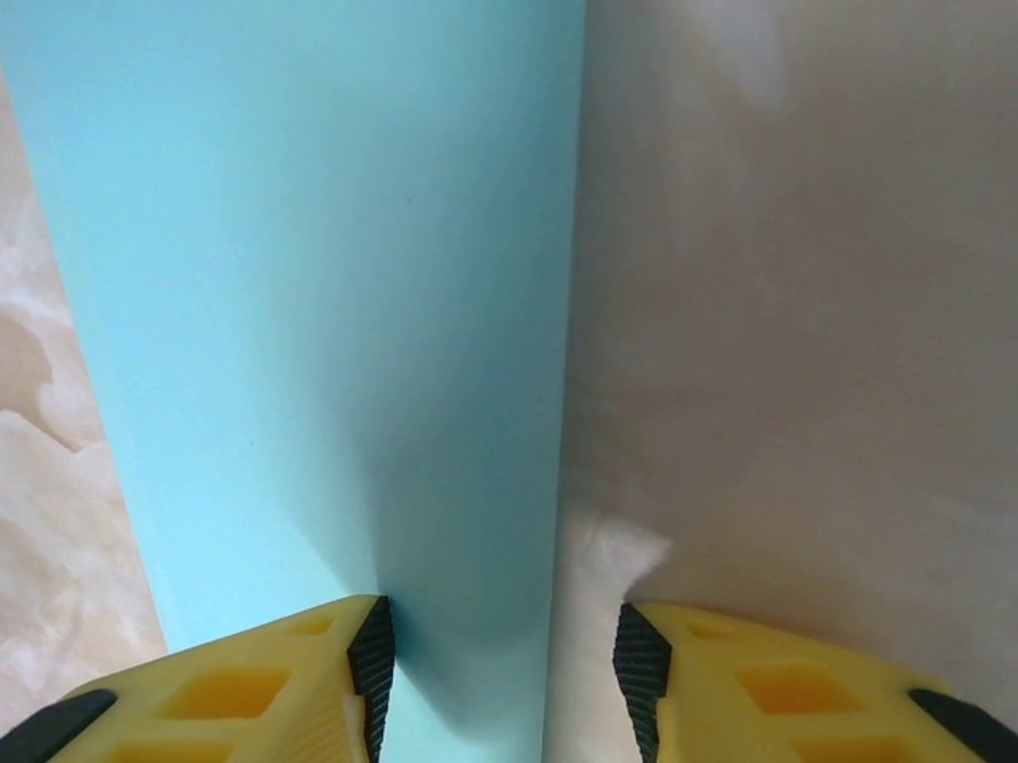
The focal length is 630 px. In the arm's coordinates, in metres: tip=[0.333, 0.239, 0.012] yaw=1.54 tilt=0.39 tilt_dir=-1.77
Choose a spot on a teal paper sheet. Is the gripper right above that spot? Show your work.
Teal paper sheet: at (309, 197)
Where the gripper would land: (519, 613)
Offset right in the image ≈ -0.029 m
Offset up in the image ≈ 0.060 m
Image right, in the arm's axes = (cos(yaw), sin(yaw)) = (cos(1.54), sin(1.54)) = (0.031, 1.000)
Image up, in the arm's axes = (-sin(yaw), cos(yaw)) = (-1.000, 0.031)
Move = offset right · image right + offset up · image up = -0.029 · (0.031, 1.000) + 0.060 · (-1.000, 0.031) = (-0.061, -0.027) m
Target = tip + move = (0.333, 0.239) + (-0.061, -0.027) = (0.272, 0.212) m
Distance to move = √((-0.061)² + (-0.027)²) = 0.067 m
Lined up (within 0.02 m)? 0.067 ≥ 0.02, so no
